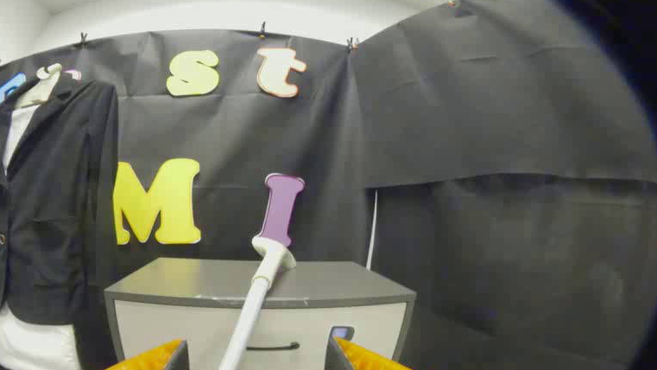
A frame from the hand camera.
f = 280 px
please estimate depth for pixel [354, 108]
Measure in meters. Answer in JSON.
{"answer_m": 0.991}

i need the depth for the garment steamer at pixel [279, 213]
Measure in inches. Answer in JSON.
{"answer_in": 35.8}

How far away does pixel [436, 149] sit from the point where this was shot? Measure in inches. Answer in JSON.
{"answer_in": 28.3}

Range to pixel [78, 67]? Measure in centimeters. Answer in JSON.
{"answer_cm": 66.7}

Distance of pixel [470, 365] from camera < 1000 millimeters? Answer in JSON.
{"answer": true}

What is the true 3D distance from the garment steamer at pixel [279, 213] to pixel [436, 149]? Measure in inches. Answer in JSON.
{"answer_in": 21.7}

